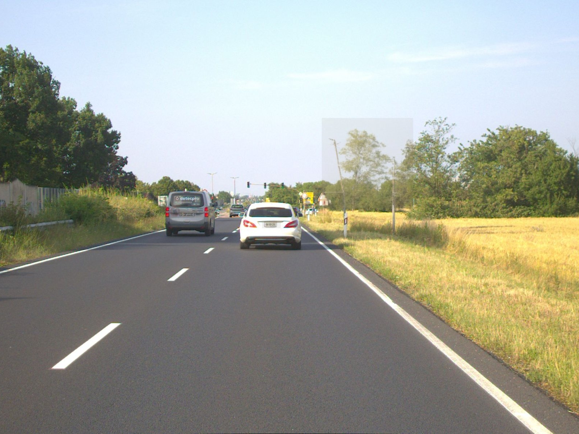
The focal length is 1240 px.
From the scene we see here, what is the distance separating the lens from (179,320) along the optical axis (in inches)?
618

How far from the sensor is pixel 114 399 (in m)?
9.33

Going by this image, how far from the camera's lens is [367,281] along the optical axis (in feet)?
76.2

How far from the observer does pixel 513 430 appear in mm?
8353

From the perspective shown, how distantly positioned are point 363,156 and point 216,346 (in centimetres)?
4865

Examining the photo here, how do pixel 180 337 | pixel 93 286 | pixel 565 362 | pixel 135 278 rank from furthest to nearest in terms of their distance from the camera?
pixel 135 278
pixel 93 286
pixel 180 337
pixel 565 362

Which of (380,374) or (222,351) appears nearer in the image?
(380,374)

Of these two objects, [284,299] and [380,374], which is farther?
[284,299]

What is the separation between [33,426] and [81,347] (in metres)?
4.17

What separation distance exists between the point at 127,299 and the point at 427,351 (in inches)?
283

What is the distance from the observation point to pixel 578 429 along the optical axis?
27.0ft

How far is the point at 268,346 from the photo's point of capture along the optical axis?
42.4 feet

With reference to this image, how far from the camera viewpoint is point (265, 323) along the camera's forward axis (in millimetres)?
15297

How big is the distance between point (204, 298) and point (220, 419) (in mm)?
10464

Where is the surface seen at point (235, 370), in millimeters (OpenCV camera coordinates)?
(-488, 1369, 11140)

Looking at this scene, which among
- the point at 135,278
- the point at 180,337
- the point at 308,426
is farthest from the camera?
the point at 135,278

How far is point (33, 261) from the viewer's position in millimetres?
28778

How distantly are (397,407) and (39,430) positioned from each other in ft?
8.61

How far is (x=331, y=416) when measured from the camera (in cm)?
879

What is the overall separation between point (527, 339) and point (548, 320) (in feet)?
9.93

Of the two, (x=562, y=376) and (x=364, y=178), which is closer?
(x=562, y=376)

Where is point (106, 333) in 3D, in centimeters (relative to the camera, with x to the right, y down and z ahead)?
(-203, 129, 1381)

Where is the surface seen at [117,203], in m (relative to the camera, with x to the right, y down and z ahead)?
(-7.82, -0.61, 56.45)
